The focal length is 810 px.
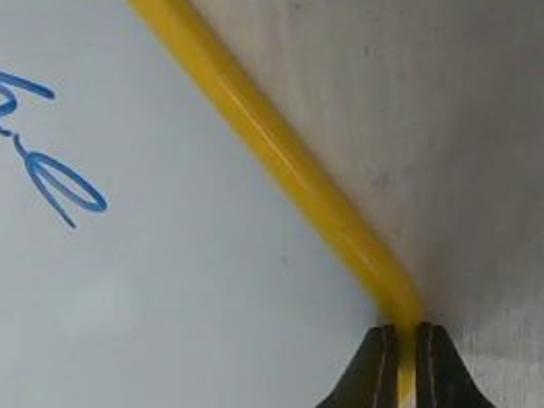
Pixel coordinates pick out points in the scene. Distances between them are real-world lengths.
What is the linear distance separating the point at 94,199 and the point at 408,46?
7.5cm

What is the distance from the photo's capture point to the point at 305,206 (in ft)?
0.46

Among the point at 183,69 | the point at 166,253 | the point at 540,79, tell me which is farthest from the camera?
the point at 166,253

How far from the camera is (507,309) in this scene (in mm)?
139

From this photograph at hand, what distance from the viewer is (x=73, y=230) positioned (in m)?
0.17

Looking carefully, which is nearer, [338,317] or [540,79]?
[540,79]

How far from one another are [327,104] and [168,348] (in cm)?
7.4

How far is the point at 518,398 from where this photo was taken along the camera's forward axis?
147 mm

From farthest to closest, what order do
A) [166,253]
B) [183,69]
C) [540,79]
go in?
[166,253] > [183,69] > [540,79]

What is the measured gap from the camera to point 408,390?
0.495 ft

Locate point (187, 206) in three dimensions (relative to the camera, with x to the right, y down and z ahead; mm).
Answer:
(-16, 1, 160)

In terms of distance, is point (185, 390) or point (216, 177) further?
point (185, 390)

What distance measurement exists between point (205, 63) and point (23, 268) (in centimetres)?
7.4

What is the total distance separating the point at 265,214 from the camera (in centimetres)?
15.3

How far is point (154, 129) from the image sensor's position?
15.4 centimetres

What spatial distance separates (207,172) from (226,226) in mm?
12

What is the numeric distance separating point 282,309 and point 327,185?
0.115 feet

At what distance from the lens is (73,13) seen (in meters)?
0.15

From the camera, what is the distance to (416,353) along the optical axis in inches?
5.50

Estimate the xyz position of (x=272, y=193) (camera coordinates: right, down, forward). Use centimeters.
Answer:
(0.0, -0.2, 15.1)

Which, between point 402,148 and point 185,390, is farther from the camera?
point 185,390

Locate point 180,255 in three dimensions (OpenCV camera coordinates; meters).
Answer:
(-0.018, 0.010, 0.167)
